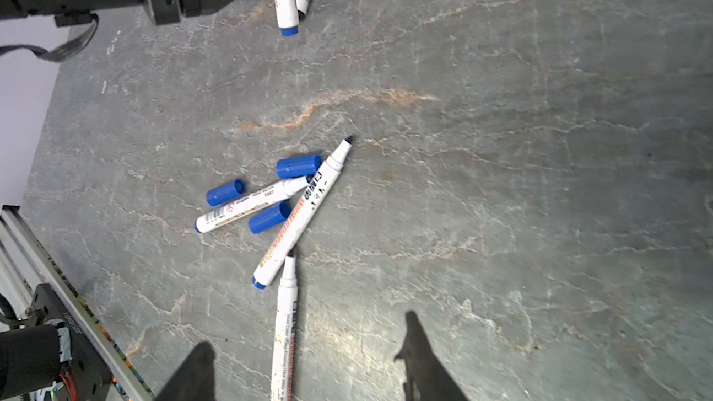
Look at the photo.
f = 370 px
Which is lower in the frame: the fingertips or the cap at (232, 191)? the fingertips
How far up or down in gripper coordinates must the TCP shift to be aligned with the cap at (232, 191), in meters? 0.079 down
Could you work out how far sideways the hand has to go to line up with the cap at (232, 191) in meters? 0.061 to the left
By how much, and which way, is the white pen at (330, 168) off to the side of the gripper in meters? 0.017 to the right
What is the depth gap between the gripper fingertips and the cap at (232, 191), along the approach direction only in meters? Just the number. 0.198
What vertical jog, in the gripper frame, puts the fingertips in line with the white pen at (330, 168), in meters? 0.036 down
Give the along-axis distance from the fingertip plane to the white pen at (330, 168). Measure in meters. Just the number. 0.159
